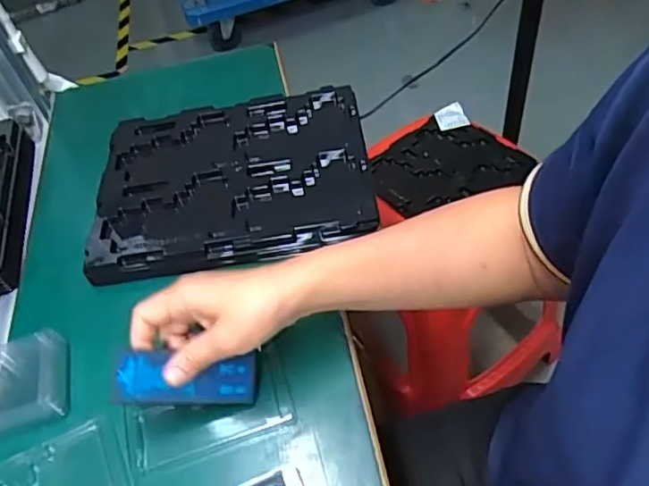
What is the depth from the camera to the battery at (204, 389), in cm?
43.8
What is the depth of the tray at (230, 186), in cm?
60.8
